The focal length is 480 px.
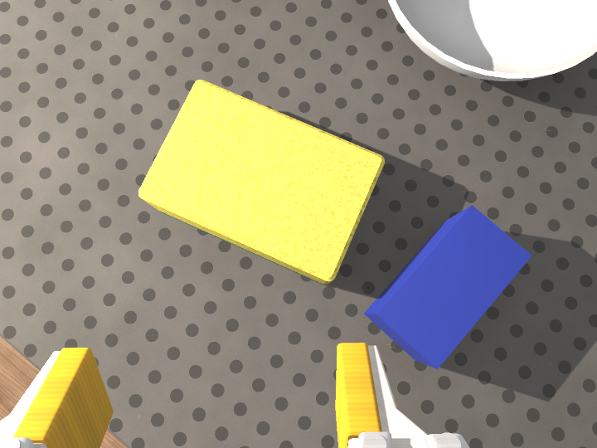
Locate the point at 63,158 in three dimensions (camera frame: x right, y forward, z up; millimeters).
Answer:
(-145, 295, 41)

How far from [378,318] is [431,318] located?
0.026 meters

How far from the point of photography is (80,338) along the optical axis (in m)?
0.276

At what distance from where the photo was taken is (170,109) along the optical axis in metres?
0.301

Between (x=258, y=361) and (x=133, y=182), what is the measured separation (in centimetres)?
13.1

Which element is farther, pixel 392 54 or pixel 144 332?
pixel 392 54

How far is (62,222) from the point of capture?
0.288m

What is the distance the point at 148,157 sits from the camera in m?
0.295

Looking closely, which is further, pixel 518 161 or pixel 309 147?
pixel 518 161

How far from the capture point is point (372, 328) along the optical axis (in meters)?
0.277

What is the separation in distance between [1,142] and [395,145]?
24.5cm

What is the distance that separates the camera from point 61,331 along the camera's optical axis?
27.6 centimetres

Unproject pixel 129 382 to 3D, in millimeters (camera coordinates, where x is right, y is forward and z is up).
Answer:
(-96, 272, -90)

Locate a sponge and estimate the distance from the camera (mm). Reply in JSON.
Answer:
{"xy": [262, 181], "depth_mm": 252}

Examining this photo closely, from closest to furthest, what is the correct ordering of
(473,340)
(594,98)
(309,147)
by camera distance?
(309,147), (473,340), (594,98)

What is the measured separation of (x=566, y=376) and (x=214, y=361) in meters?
0.202

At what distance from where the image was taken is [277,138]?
0.256 meters

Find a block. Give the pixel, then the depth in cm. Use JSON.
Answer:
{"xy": [448, 286], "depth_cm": 23.5}

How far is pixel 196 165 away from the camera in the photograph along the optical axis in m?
0.253
